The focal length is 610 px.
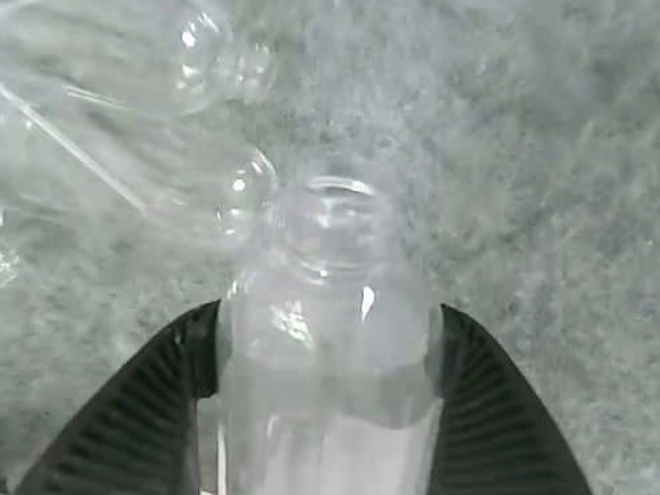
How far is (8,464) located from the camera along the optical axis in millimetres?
255

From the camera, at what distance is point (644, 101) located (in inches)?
8.62

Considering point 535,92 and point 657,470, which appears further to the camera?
point 657,470

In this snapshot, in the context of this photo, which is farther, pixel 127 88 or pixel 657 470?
pixel 657 470

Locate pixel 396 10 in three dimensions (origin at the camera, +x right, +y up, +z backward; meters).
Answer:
(0.023, 0.082, -0.207)

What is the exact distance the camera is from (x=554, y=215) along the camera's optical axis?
23.2 centimetres

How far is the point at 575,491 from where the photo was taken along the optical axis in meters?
0.084

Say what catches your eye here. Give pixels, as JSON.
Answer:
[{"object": "clear bottle", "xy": [323, 233]}]

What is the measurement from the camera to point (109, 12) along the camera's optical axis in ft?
0.667

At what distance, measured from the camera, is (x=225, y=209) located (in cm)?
22.8

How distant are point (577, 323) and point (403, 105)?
4.47 inches

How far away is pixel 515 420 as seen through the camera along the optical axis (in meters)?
0.098

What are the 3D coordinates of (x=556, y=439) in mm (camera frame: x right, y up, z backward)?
(34, -29, -93)

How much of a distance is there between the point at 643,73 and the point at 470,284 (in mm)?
98

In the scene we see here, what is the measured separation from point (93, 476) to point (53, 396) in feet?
0.601

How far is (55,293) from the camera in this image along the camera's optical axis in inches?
9.28

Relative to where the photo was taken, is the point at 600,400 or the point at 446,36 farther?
the point at 600,400

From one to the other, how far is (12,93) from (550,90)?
0.190 metres
